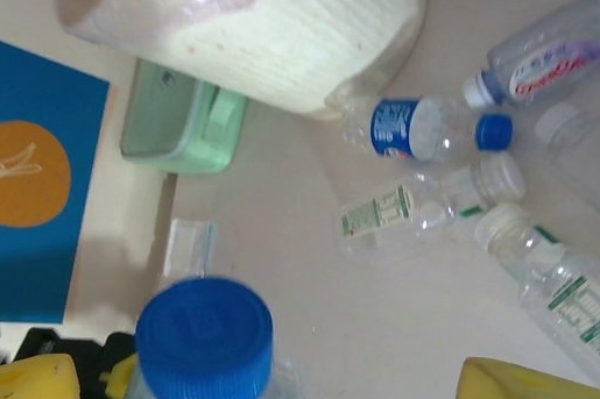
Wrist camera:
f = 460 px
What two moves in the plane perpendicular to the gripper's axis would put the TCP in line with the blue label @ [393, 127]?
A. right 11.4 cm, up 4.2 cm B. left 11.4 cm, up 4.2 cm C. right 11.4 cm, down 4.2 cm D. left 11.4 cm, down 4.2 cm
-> C. right 11.4 cm, down 4.2 cm
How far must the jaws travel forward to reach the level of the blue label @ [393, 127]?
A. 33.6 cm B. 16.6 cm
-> A. 33.6 cm
